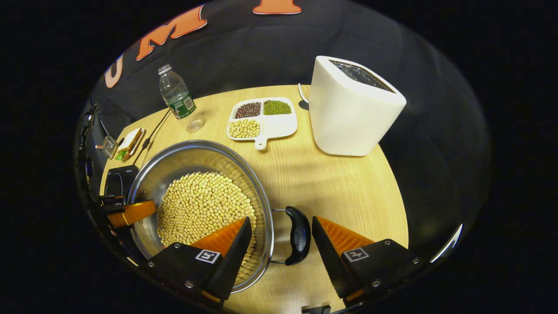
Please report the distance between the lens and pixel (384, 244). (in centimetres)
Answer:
It's 6.7 centimetres away.
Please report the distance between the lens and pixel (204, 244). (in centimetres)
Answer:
It's 8.9 centimetres away.
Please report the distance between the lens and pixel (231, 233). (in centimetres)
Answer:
It's 11.3 centimetres away.
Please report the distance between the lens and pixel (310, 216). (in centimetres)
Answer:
It's 22.6 centimetres away.
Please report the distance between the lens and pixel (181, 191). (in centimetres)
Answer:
It's 23.4 centimetres away.
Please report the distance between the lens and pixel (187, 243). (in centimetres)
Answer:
It's 18.5 centimetres away.
